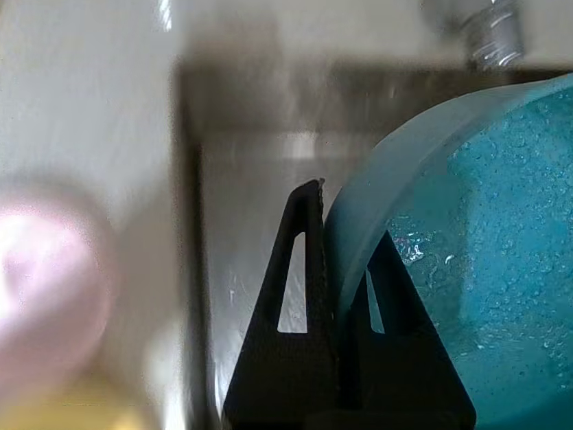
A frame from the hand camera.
Is it the case that the spot at pixel 33,292 lies farther from the camera than the spot at pixel 562,159? Reply YES or NO.
YES
depth from camera for the wet bowl seen at 543,241
about 15.3 cm
Which is closest to the camera between the spot at pixel 57,178 and the spot at pixel 473,191?
the spot at pixel 473,191
Tell me whether the spot at pixel 1,60 is closer to the camera than the spot at pixel 518,163. Reply YES or NO.
NO
How far is the spot at pixel 535,162 from me, looking through this camera?
about 13.9 cm
